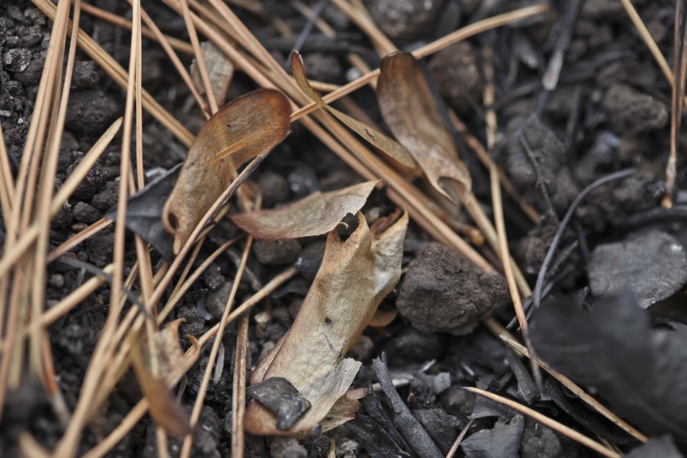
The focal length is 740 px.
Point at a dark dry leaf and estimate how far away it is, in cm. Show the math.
Position in the image: (224, 156)
Opposite edges: (166, 228), (278, 90)
Size in pixels = √((278 − 166)² + (228 − 90)²) = 178 px
Physical size ≈ 2.6 cm
Depth = focal length × physical size / size in pixels = 740 × 2.6 / 178 = 10.8 cm
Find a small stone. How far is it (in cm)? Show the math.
Position in the image: (449, 292)
Opposite edges: (400, 287), (506, 299)
Size in pixels = √((506 − 400)² + (299 − 287)²) = 107 px
Physical size ≈ 1.7 cm
Depth = focal length × physical size / size in pixels = 740 × 1.7 / 107 = 11.8 cm
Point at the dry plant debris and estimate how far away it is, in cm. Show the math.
Position in the image: (333, 324)
Opposite edges: (273, 434), (402, 216)
Size in pixels = √((402 − 273)² + (434 − 216)²) = 253 px
Physical size ≈ 3.7 cm
Depth = focal length × physical size / size in pixels = 740 × 3.7 / 253 = 10.8 cm
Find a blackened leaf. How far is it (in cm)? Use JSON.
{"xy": [151, 212], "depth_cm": 10.5}
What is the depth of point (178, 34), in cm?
13.0
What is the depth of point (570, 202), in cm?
12.7
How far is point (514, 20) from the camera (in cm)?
13.8
